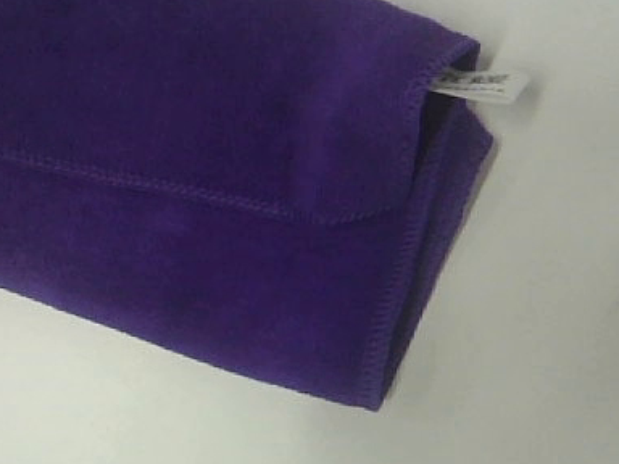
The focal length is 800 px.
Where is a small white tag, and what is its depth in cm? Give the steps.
Location: (500, 87)
Endpoints: (432, 85), (523, 87)
Apparent span = sqrt((523 - 432)**2 + (87 - 85)**2) = 91 px
Real span ~ 3.0 cm
Distance from the camera = focal length * real span / apparent span = 800 * 3.0 / 91 = 26.4 cm
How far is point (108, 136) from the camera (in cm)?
26.8
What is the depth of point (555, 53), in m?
0.26
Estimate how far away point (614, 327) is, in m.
0.26
